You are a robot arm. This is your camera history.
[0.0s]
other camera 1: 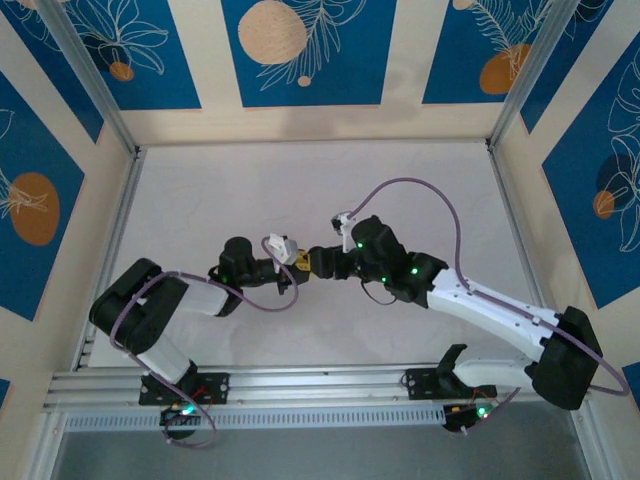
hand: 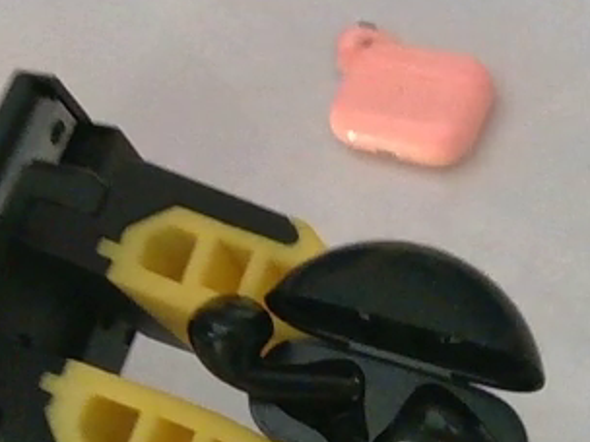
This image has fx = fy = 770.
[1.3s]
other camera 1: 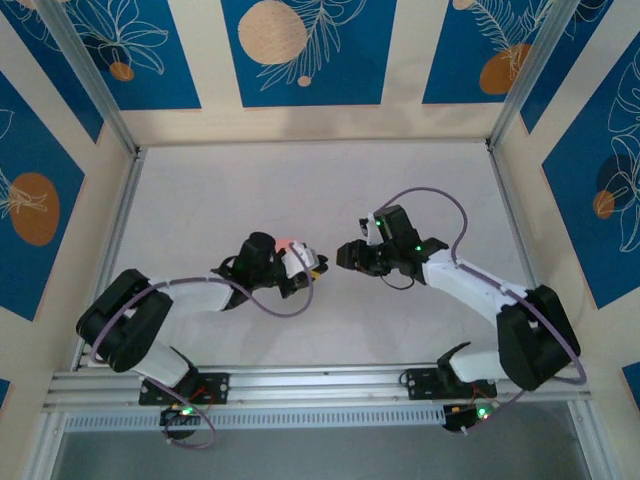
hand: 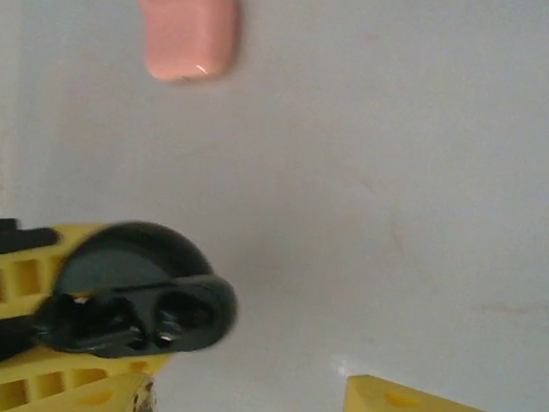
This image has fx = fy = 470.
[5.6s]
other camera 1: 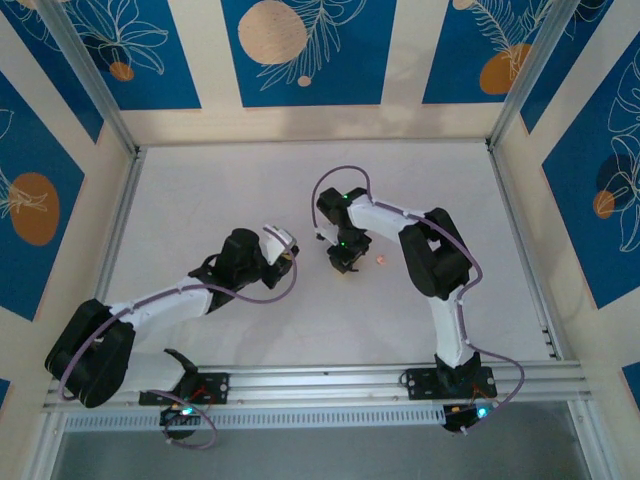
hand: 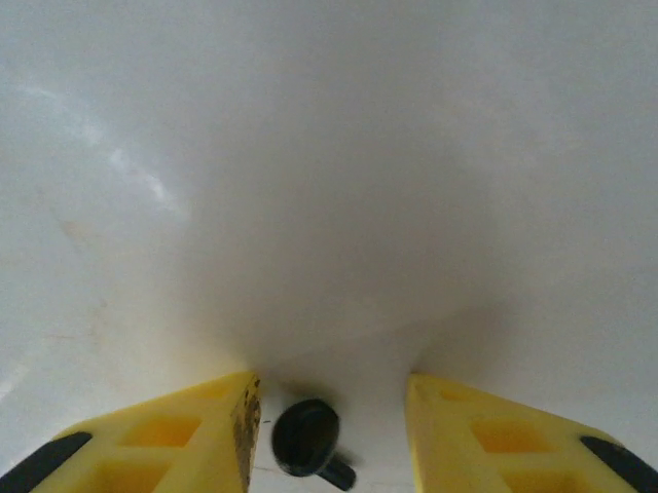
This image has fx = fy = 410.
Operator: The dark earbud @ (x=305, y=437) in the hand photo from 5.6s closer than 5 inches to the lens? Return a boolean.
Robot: True
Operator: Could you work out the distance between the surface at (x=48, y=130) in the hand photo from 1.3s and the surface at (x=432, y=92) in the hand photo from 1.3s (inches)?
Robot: Approximately 11.8 inches.
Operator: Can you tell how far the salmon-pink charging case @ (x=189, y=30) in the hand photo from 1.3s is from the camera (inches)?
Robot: Looks like 9.0 inches.
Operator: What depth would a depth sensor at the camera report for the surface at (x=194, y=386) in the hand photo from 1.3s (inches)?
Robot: 10.3 inches from the camera.
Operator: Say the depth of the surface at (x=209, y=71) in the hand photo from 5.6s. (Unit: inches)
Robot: Close to 2.4 inches.
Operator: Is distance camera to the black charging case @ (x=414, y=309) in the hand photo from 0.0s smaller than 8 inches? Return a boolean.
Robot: True
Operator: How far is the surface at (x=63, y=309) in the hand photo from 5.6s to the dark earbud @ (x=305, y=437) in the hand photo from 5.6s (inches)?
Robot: Close to 2.3 inches.
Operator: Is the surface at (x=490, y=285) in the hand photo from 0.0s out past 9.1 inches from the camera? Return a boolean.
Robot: False
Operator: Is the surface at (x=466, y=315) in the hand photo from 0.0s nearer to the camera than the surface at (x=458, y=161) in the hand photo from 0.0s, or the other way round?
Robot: The surface at (x=466, y=315) in the hand photo from 0.0s, by the look of it.
